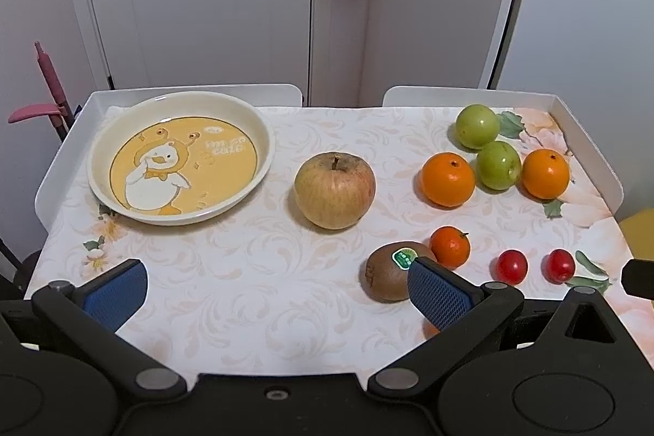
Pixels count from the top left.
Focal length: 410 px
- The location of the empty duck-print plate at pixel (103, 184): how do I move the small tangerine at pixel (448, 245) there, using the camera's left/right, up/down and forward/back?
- 33 cm left / 5 cm up / 7 cm forward
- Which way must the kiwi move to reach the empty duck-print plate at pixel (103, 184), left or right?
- Left
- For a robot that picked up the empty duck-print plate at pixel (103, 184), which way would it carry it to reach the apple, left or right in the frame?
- Right
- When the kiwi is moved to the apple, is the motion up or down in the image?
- Up
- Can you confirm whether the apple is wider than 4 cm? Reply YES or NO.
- YES
